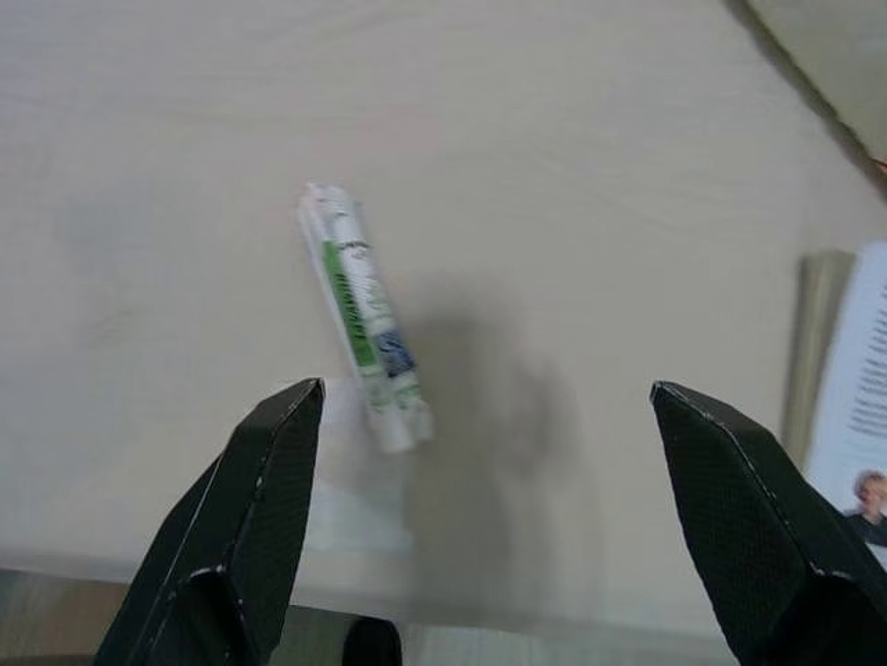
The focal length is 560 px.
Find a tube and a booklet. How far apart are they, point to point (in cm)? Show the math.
Tube: at (363, 315), depth ~ 26.9 cm
Booklet: at (853, 418), depth ~ 25.2 cm
Offset in the image plane ~ 22.8 cm
Depth offset = 26.9 - 25.2 = 1.7 cm
Total distance = sqrt(offset in the image plane**2 + depth offset**2) = sqrt(22.8**2 + 1.7**2) = 22.9 cm
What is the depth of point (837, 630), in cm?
6.5
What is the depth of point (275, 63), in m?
0.34
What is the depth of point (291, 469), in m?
0.09
